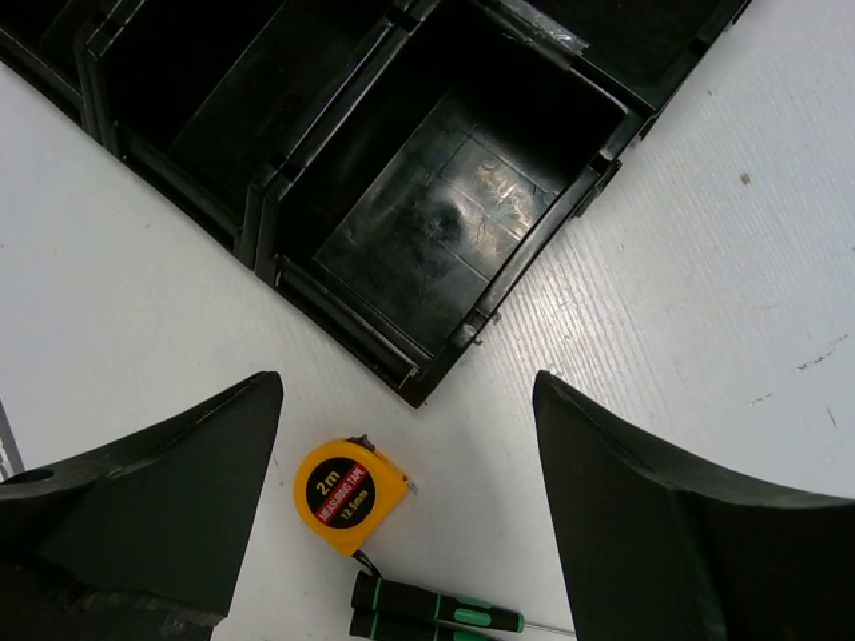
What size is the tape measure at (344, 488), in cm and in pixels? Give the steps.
Real size ≈ 5.7 cm
Opposite edges: (311, 529), (378, 450)
Size in pixels = √((378 − 311)² + (529 − 450)²) = 104 px
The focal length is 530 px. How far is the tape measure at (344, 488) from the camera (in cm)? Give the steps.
Depth = focal length × real size / size in pixels = 530 × 5.7 / 104 = 29.0 cm
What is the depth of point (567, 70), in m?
0.235
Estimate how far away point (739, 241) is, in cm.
30.0
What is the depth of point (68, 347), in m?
0.334
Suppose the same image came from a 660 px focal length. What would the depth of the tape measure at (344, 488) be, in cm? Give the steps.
Depth = focal length × real size / size in pixels = 660 × 5.7 / 104 = 36.2 cm
